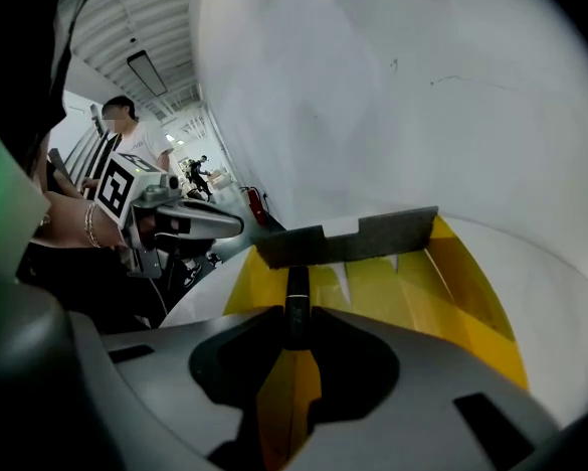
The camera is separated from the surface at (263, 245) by 17 cm.
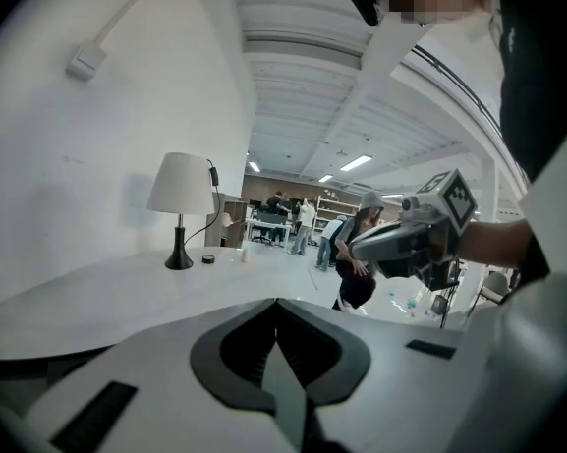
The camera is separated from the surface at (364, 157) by 247 cm.
